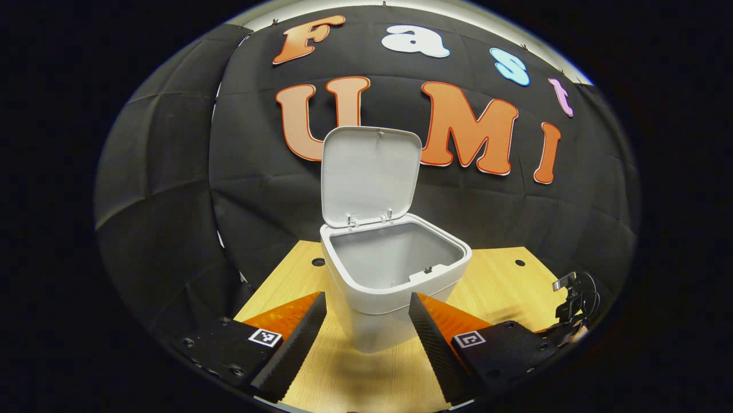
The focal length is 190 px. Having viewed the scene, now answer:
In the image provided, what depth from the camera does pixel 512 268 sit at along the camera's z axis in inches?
21.98

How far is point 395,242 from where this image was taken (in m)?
0.44

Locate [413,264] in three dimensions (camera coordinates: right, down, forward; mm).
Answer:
(120, 152, 438)

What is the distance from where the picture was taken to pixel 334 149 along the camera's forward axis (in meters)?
0.28

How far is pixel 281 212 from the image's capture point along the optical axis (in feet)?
2.23

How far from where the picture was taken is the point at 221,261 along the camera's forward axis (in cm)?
60.6

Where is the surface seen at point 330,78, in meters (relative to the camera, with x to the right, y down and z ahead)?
(-0.113, -0.470, 0.418)

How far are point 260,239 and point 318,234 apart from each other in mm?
274

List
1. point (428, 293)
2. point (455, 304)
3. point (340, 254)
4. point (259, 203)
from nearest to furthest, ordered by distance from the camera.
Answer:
1. point (428, 293)
2. point (340, 254)
3. point (455, 304)
4. point (259, 203)

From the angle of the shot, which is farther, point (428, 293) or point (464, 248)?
point (464, 248)

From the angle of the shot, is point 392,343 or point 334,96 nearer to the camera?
point 392,343

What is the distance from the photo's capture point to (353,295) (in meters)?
0.19

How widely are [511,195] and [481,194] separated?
0.15 meters

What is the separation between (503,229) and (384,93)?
754 mm

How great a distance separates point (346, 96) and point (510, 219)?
81.8 centimetres

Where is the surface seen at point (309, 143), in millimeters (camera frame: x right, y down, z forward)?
(-182, -247, 531)

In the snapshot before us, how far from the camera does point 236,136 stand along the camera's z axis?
487 millimetres

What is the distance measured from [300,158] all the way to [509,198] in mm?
800

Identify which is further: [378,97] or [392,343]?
[378,97]

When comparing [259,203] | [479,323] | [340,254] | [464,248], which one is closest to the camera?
[479,323]

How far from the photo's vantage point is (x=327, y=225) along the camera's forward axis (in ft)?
1.16

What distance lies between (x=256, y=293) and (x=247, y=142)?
1.902 feet

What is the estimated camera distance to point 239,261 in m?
0.71
